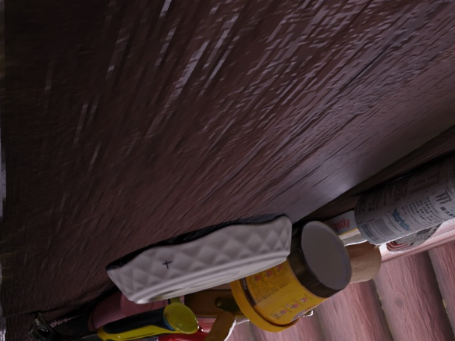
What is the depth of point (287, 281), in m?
0.834
